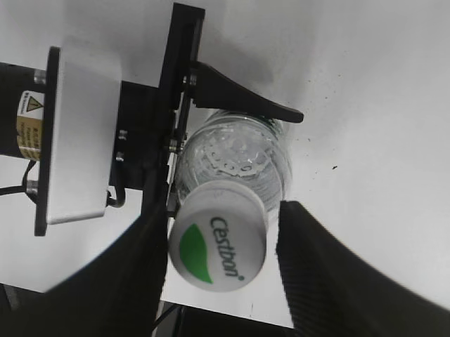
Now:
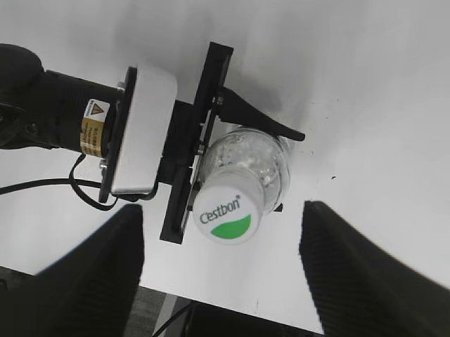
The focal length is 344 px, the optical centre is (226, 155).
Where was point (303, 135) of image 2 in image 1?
[301, 115]
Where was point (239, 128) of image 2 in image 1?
[222, 116]
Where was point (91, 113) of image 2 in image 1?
[27, 109]
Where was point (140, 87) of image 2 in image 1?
[66, 76]
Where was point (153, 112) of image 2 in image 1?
[90, 111]
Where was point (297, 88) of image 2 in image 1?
[290, 55]
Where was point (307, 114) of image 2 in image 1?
[304, 86]
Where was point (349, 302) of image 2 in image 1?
on the gripper
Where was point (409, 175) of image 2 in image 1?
[429, 151]
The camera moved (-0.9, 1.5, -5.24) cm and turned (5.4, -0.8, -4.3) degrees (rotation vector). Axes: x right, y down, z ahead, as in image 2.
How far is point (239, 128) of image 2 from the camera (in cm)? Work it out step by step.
Same point in image 1: (222, 116)
Lens distortion: small
With the camera's turn undone = (222, 116) rotated by (-5.4, 0.8, 4.3) degrees = (229, 149)
Disparity in y = 149 − 128 = 21 px
Pixels from centre = 149 − 155 = -6 px
Depth = (focal length × move down − pixels from centre × move ahead) / disparity = (344 × 1.5 − (-6) × (-5.24)) / 21 = (516 − 31.44) / 21 = 484.56 / 21 = 23.1 cm
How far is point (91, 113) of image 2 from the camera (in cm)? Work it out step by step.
Same point in image 1: (27, 109)
Lens distortion: small
With the camera's turn undone = (27, 109) rotated by (-5.4, 0.8, 4.3) degrees = (38, 128)
Disparity in x = 38 − 91 = -53 px
Pixels from centre = 38 − 226 = -188 px
Depth = (focal length × move right − pixels from centre × move ahead) / disparity = (344 × (-0.9) − (-188) × (-5.24)) / (-53) = (-309.6 − 985.12) / (-53) = -1294.72 / (-53) = 24.4 cm
